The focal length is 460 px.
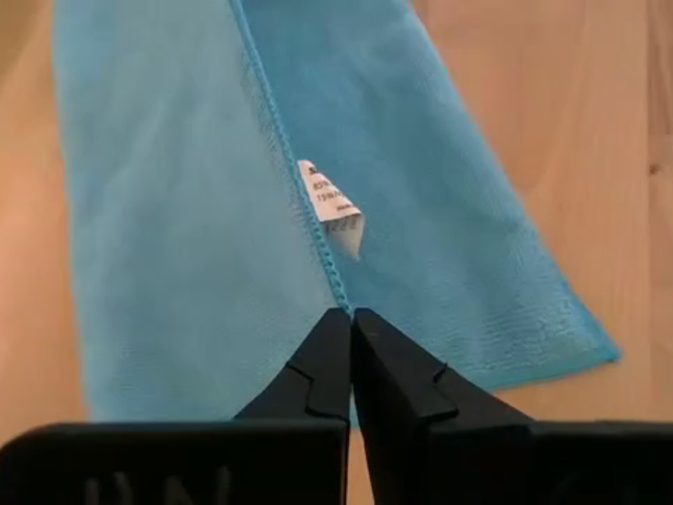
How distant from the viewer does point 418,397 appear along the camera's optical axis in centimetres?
6.5

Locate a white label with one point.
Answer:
(334,211)

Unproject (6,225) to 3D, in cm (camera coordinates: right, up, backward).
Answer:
(-19.5, 1.6, -25.3)

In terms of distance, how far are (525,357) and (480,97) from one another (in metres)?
0.12

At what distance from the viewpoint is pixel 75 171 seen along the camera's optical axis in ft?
0.79

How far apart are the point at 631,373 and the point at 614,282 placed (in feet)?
0.11

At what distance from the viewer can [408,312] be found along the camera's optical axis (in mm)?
179

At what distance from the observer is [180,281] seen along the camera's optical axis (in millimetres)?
199

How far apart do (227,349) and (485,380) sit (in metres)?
0.10

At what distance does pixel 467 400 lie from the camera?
64mm

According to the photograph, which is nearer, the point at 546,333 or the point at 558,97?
the point at 546,333

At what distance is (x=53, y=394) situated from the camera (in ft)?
0.68

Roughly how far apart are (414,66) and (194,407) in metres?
0.18

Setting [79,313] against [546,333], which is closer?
[546,333]

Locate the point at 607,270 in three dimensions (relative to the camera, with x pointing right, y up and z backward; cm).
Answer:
(10.1, -0.7, -17.5)

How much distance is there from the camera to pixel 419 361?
0.08 metres

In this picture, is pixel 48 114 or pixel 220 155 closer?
pixel 220 155

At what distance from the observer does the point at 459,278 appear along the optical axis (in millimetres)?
182
